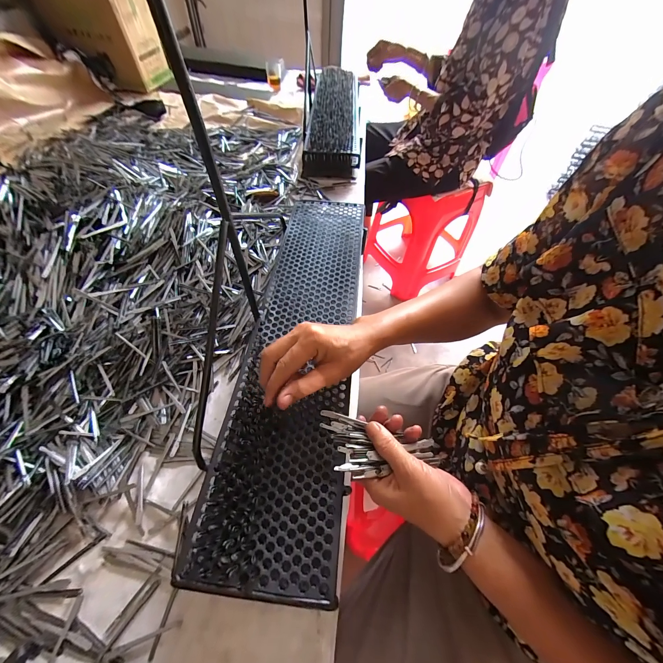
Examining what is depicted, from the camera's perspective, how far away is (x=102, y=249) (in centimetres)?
43.6

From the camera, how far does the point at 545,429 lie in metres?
0.221

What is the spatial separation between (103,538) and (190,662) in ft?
0.501

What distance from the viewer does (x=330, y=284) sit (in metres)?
0.441

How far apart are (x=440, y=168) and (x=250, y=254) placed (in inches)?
28.99

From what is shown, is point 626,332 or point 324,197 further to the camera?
point 324,197

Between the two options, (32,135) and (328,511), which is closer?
(328,511)

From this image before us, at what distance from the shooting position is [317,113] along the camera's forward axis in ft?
2.580

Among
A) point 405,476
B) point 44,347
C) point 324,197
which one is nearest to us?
point 405,476

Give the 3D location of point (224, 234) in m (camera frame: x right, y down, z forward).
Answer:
(-0.106, -0.097, 0.277)

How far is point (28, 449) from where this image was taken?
1.083ft

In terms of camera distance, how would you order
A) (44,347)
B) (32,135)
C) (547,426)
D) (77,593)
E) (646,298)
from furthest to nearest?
1. (32,135)
2. (44,347)
3. (77,593)
4. (547,426)
5. (646,298)

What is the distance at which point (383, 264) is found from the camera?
1311 millimetres

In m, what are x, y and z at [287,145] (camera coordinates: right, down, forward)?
(-0.134, -0.566, 0.846)

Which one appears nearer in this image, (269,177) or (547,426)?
(547,426)

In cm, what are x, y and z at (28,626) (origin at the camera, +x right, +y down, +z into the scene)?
(-29.6, 28.8, 27.2)

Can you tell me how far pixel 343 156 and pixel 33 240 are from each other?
2.106 feet

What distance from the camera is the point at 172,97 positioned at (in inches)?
38.60

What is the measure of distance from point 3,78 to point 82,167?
2.303 ft

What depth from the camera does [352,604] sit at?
371 millimetres

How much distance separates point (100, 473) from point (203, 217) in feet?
1.431

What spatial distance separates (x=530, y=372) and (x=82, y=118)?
1324 mm

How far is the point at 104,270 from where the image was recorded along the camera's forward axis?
1.434 ft
